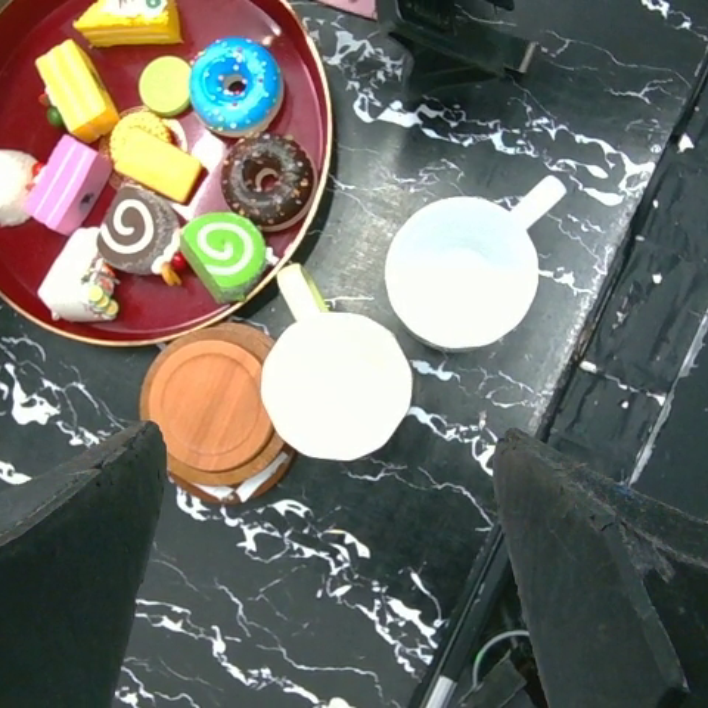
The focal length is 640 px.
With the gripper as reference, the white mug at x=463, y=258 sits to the right.
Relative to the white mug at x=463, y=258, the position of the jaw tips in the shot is lower.
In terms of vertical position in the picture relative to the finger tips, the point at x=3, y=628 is further down.
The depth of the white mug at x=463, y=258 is 37.6 centimetres.
